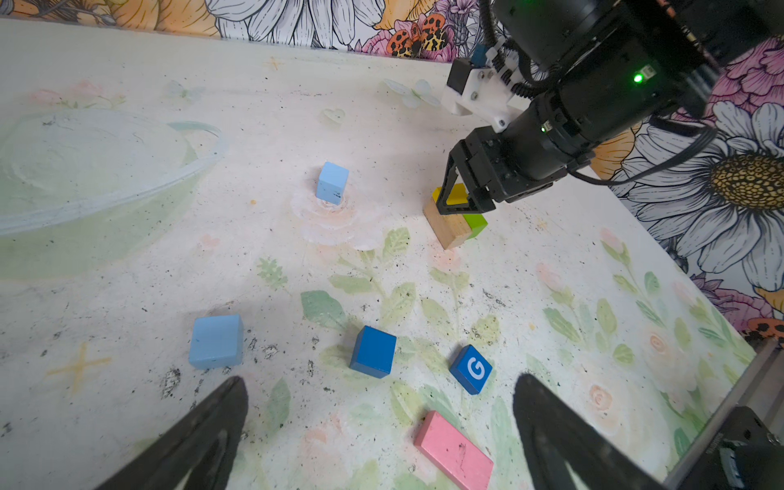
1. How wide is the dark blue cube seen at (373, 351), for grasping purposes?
3.4 centimetres
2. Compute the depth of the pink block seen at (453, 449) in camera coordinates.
22.5 centimetres
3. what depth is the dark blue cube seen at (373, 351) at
23.0 centimetres
